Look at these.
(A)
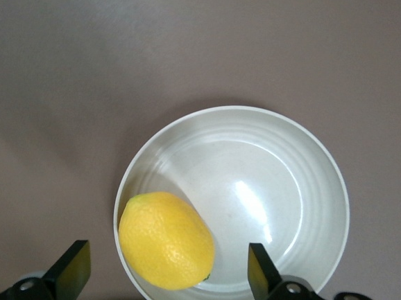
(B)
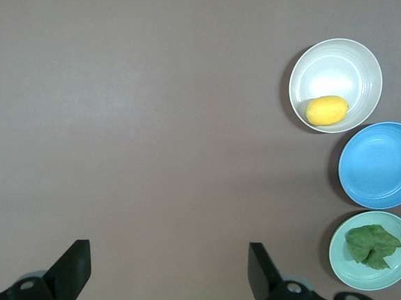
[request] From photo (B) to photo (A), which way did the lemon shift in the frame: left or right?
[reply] left
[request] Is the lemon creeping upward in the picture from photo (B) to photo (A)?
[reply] no
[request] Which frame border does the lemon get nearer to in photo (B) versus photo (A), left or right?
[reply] right
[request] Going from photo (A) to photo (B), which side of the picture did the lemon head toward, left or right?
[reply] right
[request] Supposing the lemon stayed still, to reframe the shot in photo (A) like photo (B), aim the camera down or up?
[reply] down
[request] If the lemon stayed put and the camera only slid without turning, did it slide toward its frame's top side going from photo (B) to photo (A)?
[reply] yes
